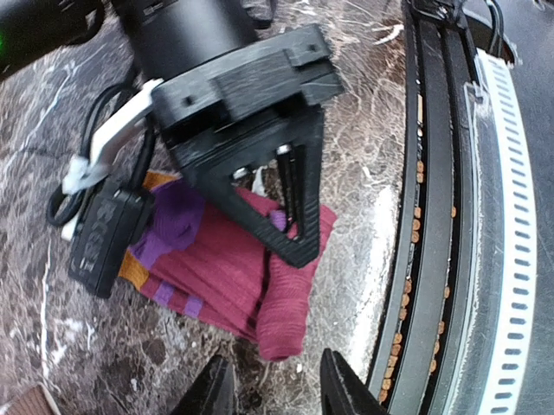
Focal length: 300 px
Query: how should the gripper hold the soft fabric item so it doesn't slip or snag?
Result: pinch a thick fold gently
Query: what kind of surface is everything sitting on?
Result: it's a brown and grey surface with a marbled, stone-like pattern.
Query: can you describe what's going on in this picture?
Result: a black robotic gripper is reaching down to a folded pink cloth item, which looks like a sock with purple and orange parts. it's on a brown and grey marbled surface, and the dark tips of another gripper show at the bottom. a white strip with holes and some black rails run along the right side.
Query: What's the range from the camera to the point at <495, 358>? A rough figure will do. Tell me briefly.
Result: 6 inches from the camera.
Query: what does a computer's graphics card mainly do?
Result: it handles the work of drawing images and video for the screen.
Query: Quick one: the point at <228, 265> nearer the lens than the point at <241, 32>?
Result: no
